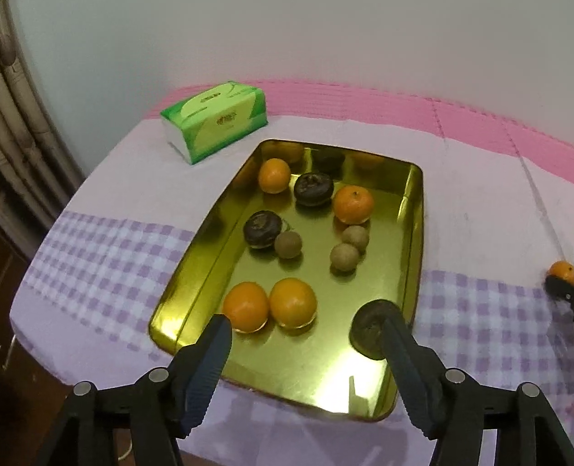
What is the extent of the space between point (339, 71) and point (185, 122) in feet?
1.051

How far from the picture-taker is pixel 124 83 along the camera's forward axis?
58.6cm

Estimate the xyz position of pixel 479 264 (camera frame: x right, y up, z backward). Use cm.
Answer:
(19.4, -3.0, -23.4)

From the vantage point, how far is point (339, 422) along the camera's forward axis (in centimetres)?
16.8

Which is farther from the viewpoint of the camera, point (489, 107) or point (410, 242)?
point (489, 107)

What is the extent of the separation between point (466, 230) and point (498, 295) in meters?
0.081

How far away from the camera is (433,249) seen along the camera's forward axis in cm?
25.1

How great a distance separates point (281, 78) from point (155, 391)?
58.3 cm

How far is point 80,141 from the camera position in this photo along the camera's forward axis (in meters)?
0.801

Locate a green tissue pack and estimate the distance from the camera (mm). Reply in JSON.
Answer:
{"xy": [214, 119], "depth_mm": 346}

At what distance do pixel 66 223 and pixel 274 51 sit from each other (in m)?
0.481

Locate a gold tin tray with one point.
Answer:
(416, 229)

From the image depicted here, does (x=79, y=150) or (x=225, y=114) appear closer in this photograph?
(x=225, y=114)

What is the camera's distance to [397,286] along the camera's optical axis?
231mm

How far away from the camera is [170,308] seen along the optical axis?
0.201 metres

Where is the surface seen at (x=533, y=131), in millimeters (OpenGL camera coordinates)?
(504, 223, -384)

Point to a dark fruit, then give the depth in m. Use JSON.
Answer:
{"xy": [371, 326], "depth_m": 0.188}

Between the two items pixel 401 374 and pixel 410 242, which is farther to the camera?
pixel 410 242

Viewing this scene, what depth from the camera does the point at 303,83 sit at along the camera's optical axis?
507 millimetres

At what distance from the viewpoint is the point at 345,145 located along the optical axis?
1.190 ft
